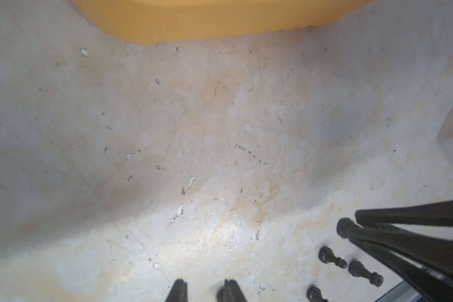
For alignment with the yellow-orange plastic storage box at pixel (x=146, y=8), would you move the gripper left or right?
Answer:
Left.
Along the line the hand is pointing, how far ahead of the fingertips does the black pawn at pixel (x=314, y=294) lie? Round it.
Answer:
3 in.
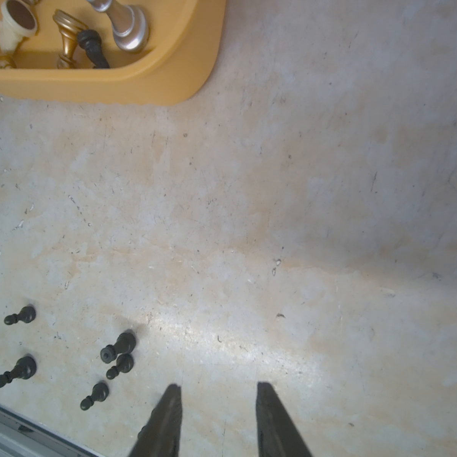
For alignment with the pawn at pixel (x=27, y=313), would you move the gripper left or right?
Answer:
Left.
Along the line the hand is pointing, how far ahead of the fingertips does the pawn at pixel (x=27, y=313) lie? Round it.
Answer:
5 in.
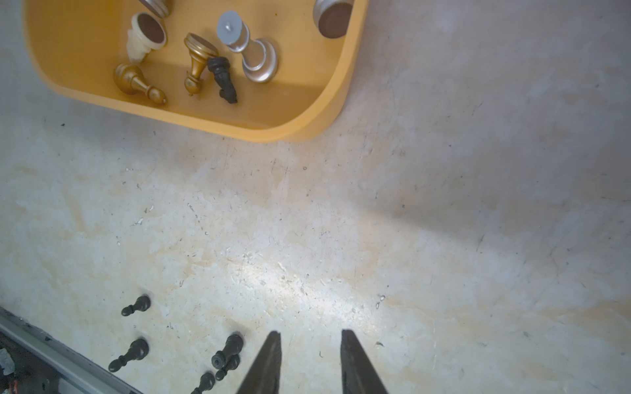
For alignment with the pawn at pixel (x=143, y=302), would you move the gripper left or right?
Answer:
Left.
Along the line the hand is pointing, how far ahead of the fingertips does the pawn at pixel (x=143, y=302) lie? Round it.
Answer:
4 in.
